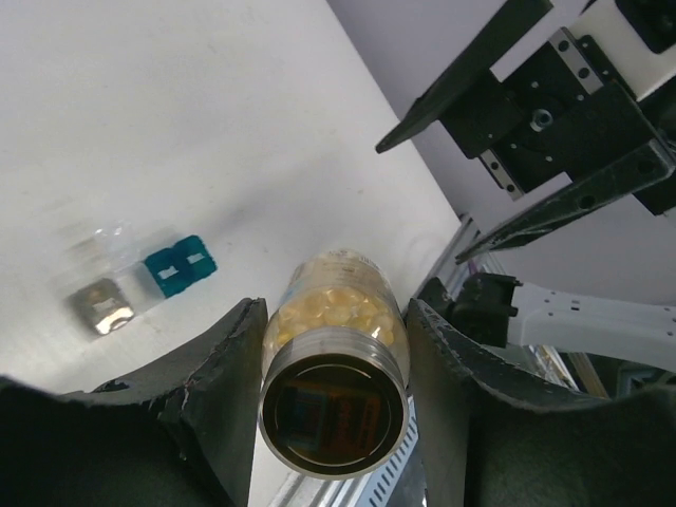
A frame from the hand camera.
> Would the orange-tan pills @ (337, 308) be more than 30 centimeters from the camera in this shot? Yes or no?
no
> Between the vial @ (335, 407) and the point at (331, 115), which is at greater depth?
That would be the point at (331, 115).
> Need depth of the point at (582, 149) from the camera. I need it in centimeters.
25.6 centimeters.
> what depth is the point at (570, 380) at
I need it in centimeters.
The depth is 84.3 centimeters.
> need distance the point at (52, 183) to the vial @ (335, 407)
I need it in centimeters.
Around 33.8 centimeters.
